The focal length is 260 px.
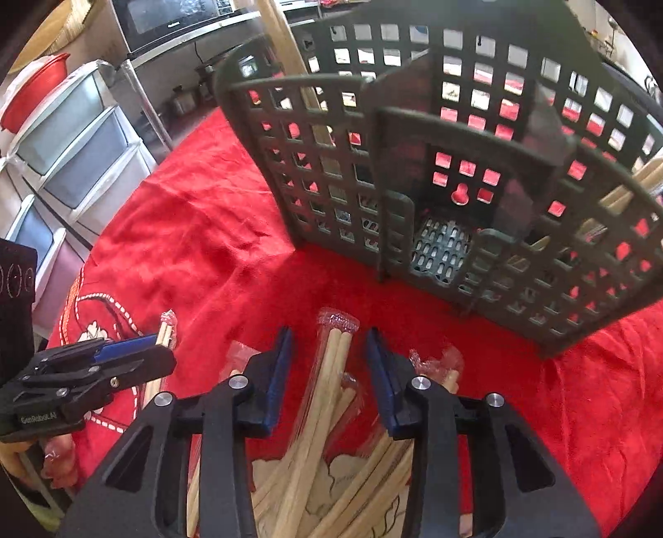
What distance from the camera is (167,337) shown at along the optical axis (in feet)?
0.46

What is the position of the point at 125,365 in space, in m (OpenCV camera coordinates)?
(-0.108, 0.049, 0.096)

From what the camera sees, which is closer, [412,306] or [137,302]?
[412,306]

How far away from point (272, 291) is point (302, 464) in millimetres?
96

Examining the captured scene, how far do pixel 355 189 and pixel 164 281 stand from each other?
15.7 cm

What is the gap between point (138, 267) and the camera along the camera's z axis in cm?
17.8

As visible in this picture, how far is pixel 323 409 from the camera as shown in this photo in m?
0.10

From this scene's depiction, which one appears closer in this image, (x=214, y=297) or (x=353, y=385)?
(x=353, y=385)

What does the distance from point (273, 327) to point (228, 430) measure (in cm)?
7.9

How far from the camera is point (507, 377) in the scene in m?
0.10

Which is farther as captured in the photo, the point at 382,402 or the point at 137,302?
the point at 137,302

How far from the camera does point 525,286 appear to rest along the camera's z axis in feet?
0.26

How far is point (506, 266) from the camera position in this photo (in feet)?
0.25

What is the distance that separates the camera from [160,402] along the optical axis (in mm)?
60

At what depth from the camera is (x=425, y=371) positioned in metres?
0.11

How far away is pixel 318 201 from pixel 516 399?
141 mm

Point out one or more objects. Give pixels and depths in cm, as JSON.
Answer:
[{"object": "basket", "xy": [476, 136], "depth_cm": 4.8}]

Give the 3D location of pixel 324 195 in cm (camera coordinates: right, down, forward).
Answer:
(-0.2, -3.4, 10.7)
